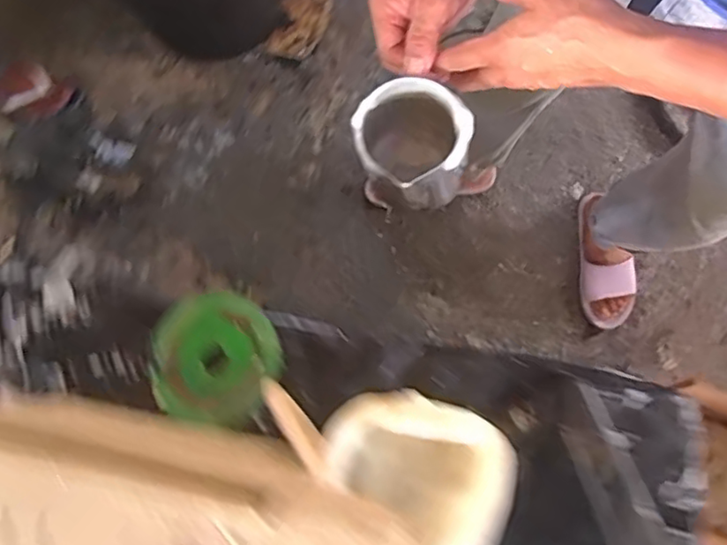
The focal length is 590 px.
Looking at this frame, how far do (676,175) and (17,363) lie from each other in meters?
0.691

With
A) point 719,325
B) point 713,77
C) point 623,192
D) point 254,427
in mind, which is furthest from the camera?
point 719,325

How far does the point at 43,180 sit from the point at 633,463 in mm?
1212

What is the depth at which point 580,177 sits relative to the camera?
1202 millimetres

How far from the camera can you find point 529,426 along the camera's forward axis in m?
0.453

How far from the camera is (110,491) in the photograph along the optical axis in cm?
32.1

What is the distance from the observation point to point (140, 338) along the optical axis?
1.604 ft

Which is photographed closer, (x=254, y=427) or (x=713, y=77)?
(x=713, y=77)

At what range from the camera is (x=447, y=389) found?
46.3 centimetres

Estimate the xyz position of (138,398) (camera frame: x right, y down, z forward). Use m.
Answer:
(-0.164, 0.088, 0.480)

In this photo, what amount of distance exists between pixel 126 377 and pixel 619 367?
0.961m

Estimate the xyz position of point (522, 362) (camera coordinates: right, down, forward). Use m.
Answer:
(0.124, 0.066, 0.463)

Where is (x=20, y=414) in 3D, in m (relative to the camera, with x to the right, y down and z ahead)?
(-0.235, 0.093, 0.461)

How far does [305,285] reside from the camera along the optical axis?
1194 millimetres

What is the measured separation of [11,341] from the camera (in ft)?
1.601

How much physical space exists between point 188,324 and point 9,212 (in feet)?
3.135

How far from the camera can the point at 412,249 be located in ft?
3.975

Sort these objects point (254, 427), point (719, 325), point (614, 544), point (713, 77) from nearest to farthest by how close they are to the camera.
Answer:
point (713, 77)
point (614, 544)
point (254, 427)
point (719, 325)

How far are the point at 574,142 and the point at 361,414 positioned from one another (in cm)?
98.2

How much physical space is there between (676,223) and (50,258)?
1111mm

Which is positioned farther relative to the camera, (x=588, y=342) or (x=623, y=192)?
(x=588, y=342)

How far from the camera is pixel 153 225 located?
1235 mm

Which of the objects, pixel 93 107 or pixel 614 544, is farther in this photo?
pixel 93 107
